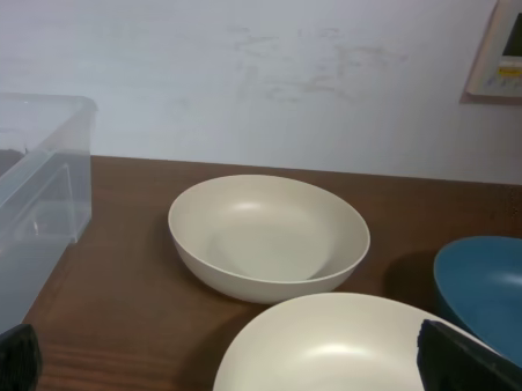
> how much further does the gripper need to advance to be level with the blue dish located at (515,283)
0.241 metres
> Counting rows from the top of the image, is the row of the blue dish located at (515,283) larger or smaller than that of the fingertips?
Smaller
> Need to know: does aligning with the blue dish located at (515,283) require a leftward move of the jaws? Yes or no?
No
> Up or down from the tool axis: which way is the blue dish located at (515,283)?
Down
